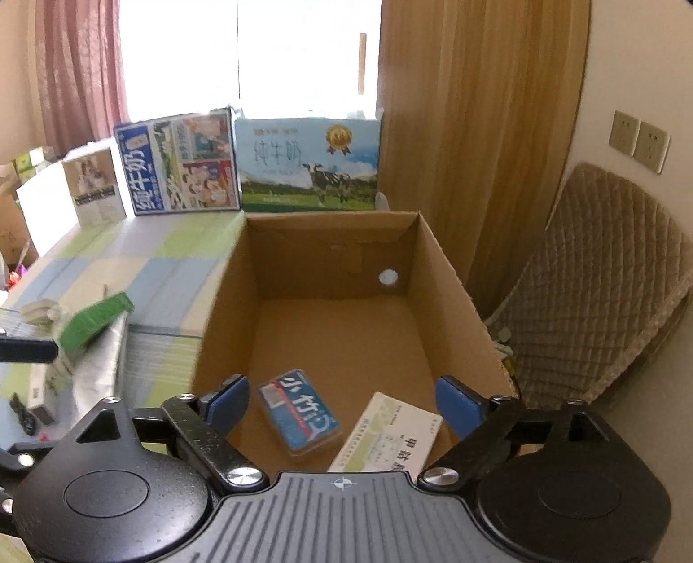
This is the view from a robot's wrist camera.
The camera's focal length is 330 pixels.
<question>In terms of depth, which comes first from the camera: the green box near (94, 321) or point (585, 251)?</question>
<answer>The green box near (94, 321) is in front.</answer>
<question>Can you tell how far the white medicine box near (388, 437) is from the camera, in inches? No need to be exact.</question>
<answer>Roughly 11 inches from the viewpoint.</answer>
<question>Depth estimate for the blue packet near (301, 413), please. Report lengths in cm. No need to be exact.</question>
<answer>Depth: 29 centimeters.</answer>
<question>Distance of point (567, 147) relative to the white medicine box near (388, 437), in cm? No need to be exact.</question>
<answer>Roughly 80 centimeters in a straight line.</answer>
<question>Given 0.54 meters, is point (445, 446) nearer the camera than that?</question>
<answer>yes</answer>
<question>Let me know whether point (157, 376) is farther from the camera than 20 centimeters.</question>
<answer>yes</answer>
